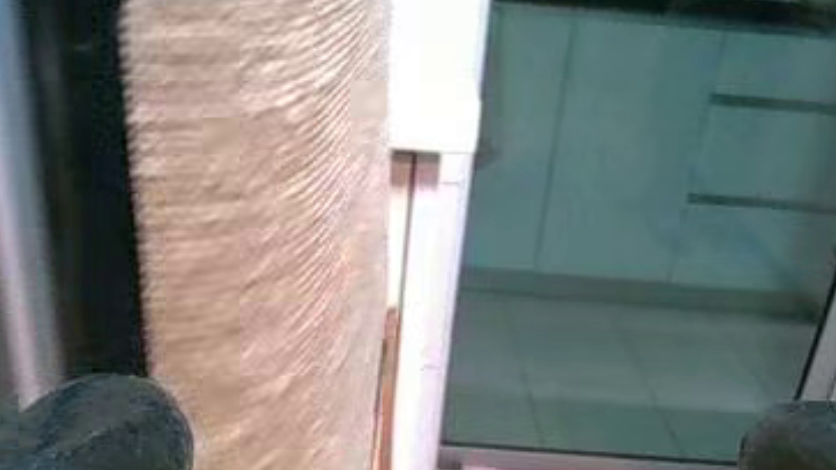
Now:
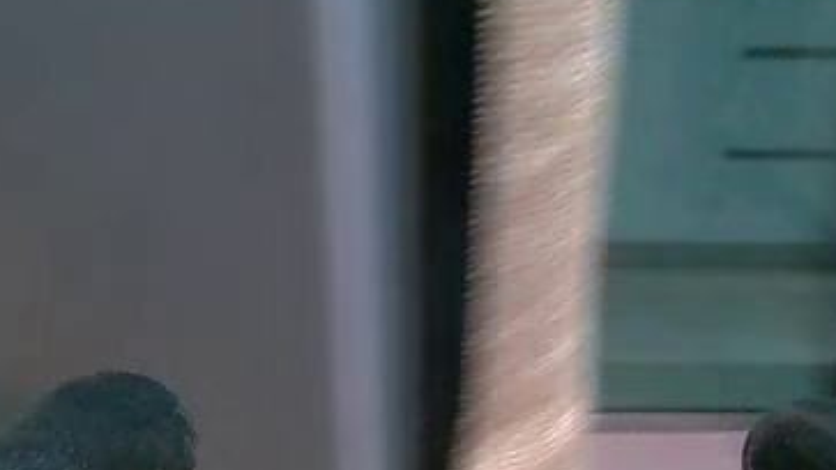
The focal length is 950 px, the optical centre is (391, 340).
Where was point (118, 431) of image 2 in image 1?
on the gripper
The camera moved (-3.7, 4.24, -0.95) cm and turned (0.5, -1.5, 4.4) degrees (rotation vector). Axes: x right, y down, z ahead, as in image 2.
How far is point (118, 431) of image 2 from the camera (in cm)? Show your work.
Match in image 1: it moves with the camera, so can't triangulate
Depth by eye ≈ 8.8 cm
